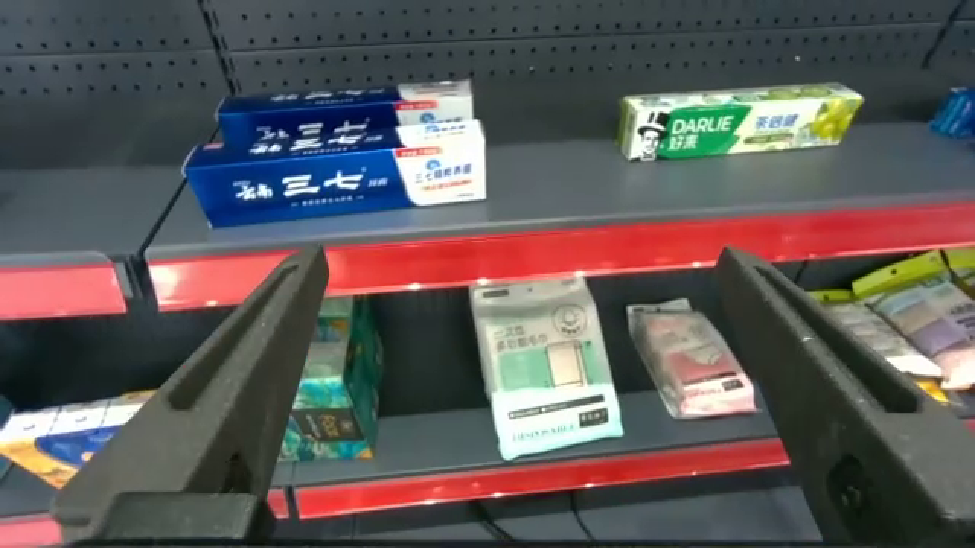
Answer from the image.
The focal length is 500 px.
How wide is the green box where the fingers would close on it? A rough figure will do.

Probably around 6 centimeters.

Length of the green box? A rough figure will do.

About 23 centimeters, I think.

Which has the larger depth value, the blue boxes or the green box?

The green box sits farther back.

Tell me the distance between the blue boxes and the green box. A rough figure will do.

The distance is about 37 centimeters.

